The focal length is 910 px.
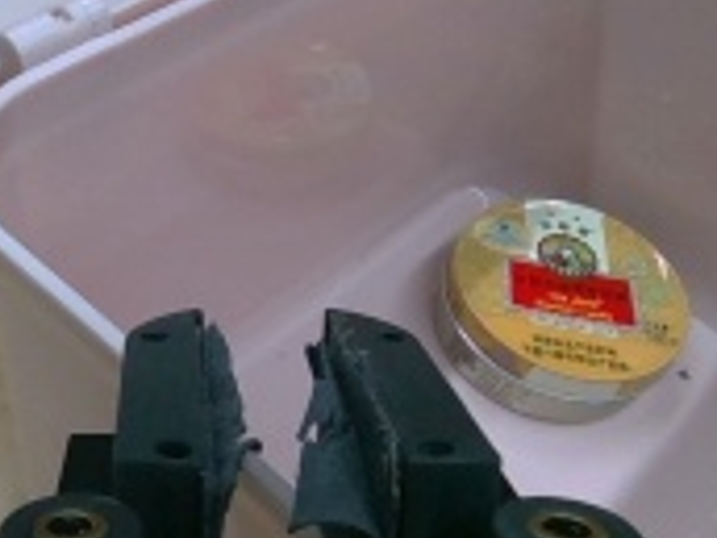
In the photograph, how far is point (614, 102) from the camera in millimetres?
302

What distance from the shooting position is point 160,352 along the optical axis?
0.094 m

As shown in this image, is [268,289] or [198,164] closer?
[198,164]

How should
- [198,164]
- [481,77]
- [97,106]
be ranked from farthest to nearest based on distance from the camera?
[481,77], [198,164], [97,106]

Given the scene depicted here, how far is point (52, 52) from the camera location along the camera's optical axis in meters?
0.150

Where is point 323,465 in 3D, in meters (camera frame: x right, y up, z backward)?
(-0.004, -0.019, -0.089)

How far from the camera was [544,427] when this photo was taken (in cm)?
27.5

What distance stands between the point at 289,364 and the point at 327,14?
0.105m

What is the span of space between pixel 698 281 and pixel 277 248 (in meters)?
0.144

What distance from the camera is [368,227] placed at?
0.959 feet

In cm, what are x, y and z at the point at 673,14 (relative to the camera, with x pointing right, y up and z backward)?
(8.5, 7.0, -27.8)

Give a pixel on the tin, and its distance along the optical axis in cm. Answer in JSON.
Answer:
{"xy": [564, 302], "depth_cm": 27.8}

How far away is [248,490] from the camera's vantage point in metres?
0.095

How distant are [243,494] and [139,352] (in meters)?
0.019

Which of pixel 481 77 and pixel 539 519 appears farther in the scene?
pixel 481 77

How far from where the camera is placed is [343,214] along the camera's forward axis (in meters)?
0.272

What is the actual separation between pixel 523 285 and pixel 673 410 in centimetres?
6.0

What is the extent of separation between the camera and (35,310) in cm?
11.1
